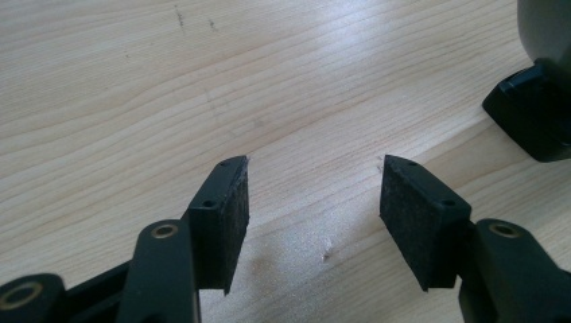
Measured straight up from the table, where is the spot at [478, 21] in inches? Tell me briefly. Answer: Its height is 0.0 in.
